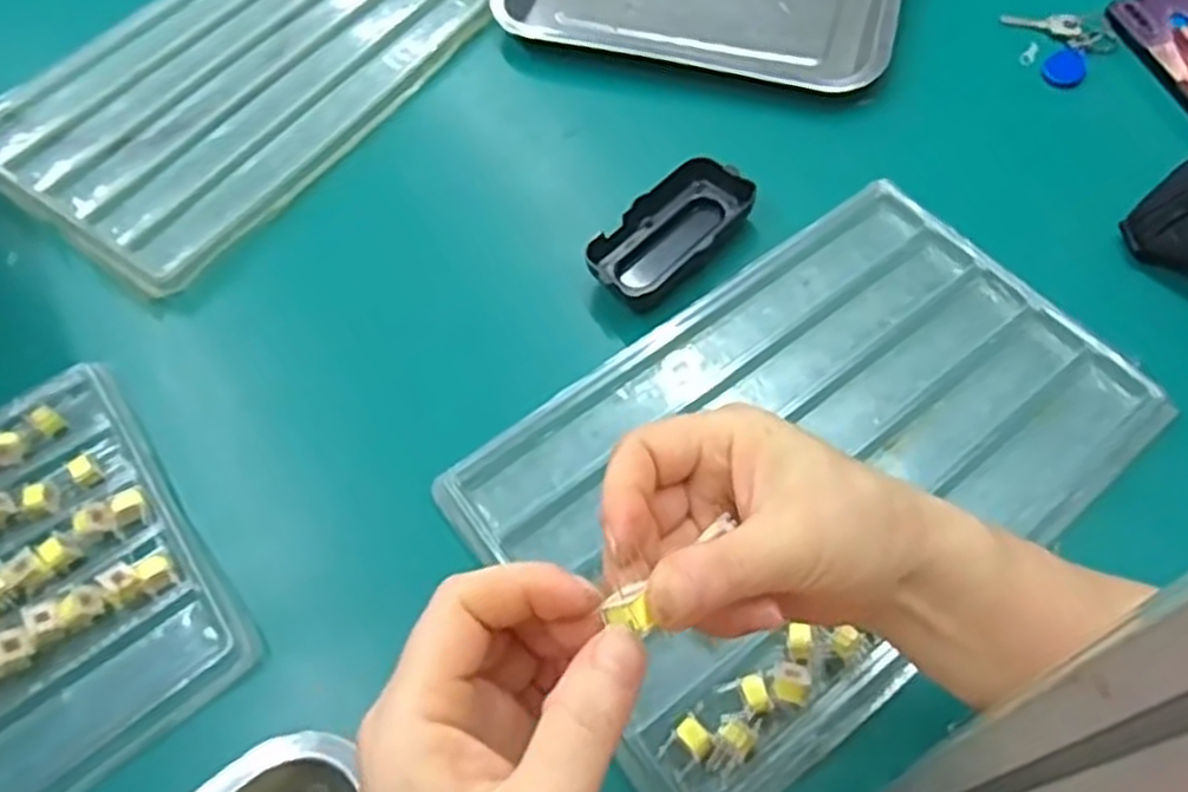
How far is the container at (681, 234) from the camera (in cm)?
53.8
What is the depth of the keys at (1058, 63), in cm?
62.8
